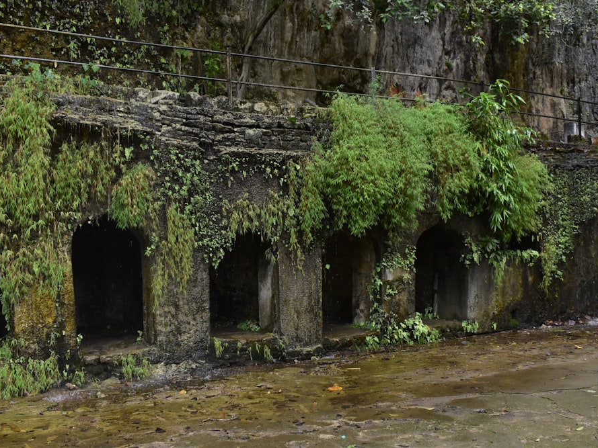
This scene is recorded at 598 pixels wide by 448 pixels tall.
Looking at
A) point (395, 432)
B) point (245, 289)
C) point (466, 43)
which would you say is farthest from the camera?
point (466, 43)

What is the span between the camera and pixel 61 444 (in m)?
5.57

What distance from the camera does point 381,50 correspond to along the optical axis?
14386 millimetres

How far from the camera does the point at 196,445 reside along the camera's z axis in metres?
5.47

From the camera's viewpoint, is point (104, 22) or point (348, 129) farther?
point (104, 22)

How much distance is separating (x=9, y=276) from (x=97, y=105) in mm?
2351

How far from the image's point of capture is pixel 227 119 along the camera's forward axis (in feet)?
28.1

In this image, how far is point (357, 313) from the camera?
10353mm

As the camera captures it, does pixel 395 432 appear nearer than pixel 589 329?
Yes

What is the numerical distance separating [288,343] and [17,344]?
3657 millimetres

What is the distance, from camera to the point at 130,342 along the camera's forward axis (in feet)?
28.1

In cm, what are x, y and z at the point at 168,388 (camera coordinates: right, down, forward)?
(-163, 205, 756)

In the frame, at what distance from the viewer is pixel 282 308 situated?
893 cm

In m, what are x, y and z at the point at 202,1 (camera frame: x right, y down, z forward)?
(-1.98, -4.61, 12.49)

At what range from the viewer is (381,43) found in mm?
14363

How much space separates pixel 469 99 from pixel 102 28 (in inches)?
345

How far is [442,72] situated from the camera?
15.0m

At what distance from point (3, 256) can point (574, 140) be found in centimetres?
1078

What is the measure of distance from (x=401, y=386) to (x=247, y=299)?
12.1 ft

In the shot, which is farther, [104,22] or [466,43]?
[466,43]

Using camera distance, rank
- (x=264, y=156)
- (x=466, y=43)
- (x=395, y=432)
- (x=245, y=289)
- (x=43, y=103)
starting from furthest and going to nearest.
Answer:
1. (x=466, y=43)
2. (x=245, y=289)
3. (x=264, y=156)
4. (x=43, y=103)
5. (x=395, y=432)

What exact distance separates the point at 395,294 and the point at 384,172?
2135 mm

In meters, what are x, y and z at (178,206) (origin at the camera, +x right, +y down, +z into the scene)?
(-1.62, -0.24, 8.16)
